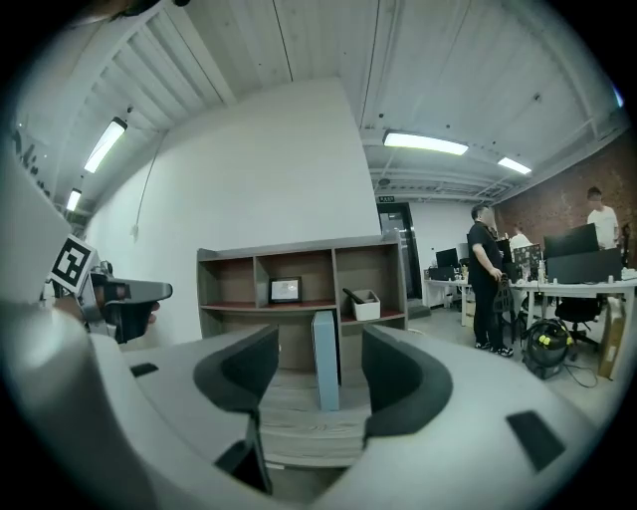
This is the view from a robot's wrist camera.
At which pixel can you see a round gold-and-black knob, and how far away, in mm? can't see any round gold-and-black knob
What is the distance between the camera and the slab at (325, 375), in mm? 371
